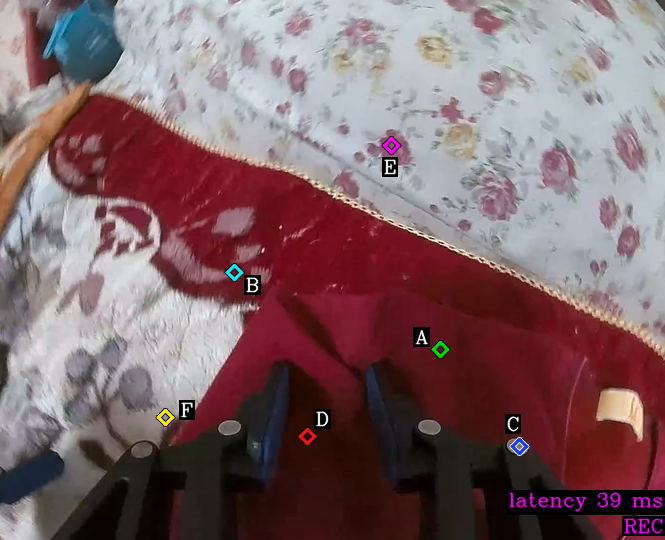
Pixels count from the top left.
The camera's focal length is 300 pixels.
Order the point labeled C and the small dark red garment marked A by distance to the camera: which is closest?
the point labeled C
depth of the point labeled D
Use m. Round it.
0.11 m
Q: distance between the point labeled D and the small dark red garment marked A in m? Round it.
0.07 m
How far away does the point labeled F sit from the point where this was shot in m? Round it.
0.11 m
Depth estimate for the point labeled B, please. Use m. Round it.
0.17 m
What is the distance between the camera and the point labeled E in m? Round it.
0.19 m
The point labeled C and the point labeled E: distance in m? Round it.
0.19 m
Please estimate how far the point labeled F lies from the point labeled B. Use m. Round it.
0.09 m
